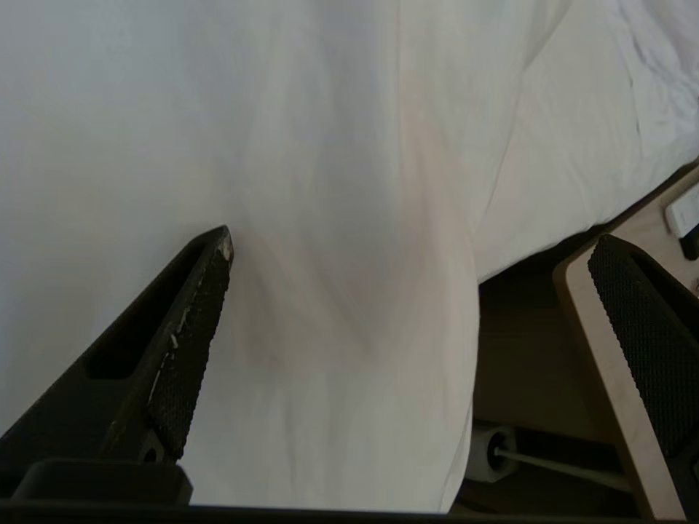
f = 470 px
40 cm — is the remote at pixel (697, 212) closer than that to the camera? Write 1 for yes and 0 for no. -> 0
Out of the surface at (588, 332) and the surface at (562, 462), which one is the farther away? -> surface at (562, 462)
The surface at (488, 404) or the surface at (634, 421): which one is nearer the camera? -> surface at (634, 421)
